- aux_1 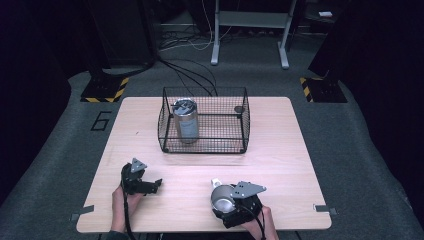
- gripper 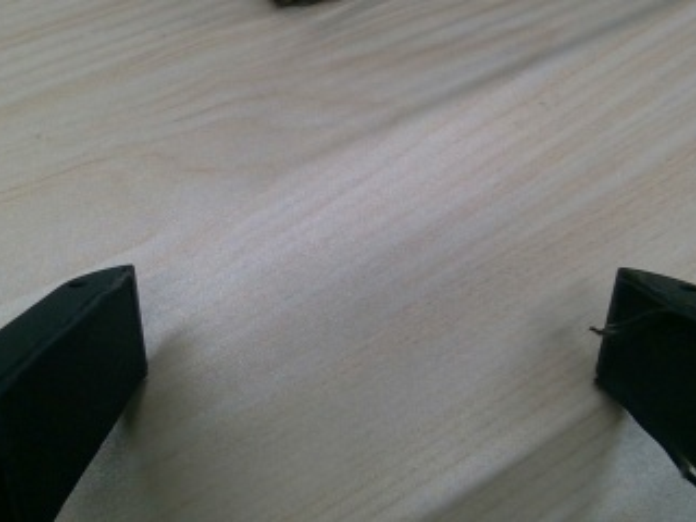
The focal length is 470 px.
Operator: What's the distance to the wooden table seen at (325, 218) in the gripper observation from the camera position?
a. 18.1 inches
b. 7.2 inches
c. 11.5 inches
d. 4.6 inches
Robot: d
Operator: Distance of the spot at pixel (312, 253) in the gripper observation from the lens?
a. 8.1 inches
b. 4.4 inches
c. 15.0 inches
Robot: b
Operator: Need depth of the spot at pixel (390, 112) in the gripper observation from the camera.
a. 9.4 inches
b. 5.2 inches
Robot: b
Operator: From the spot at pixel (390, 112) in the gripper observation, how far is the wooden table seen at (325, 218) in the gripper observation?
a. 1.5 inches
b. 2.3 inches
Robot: a
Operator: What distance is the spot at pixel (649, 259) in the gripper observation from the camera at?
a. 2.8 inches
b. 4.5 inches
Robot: b
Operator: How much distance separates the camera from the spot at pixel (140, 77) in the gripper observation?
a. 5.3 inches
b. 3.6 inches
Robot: a
